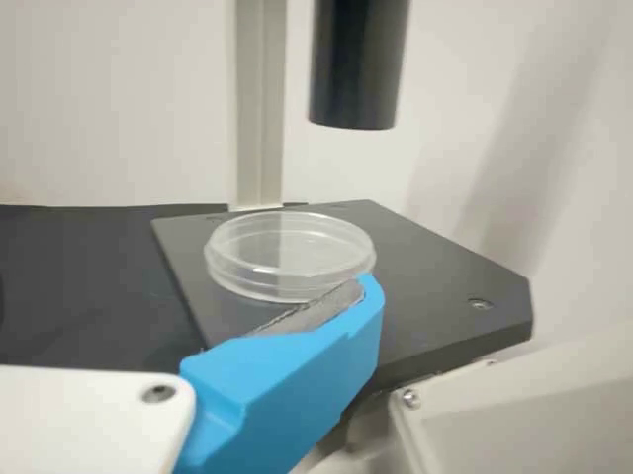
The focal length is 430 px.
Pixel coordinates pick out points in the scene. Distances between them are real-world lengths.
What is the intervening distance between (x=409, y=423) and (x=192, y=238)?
0.533ft

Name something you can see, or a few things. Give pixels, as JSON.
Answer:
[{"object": "clear petri dish", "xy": [289, 254]}]

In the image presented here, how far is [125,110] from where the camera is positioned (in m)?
0.80

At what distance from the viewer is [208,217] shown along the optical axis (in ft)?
0.97

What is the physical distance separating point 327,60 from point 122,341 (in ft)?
1.25

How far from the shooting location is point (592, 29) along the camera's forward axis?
1.260 ft

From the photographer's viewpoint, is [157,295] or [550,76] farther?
[157,295]

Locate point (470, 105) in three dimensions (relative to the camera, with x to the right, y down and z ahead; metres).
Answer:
(0.176, -0.151, 0.498)

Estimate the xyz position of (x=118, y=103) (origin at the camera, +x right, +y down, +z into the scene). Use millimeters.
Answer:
(-362, -242, 792)

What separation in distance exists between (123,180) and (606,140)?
78.4 centimetres

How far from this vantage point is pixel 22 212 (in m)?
0.79

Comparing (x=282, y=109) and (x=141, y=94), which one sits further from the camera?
(x=141, y=94)

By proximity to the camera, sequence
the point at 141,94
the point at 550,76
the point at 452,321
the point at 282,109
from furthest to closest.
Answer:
the point at 141,94 > the point at 550,76 > the point at 282,109 > the point at 452,321

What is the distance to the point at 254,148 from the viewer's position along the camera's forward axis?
1.119 ft

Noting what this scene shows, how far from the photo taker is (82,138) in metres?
0.80

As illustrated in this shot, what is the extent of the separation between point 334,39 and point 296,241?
0.349ft

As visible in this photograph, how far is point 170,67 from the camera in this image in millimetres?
789

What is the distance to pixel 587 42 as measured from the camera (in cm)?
39.0
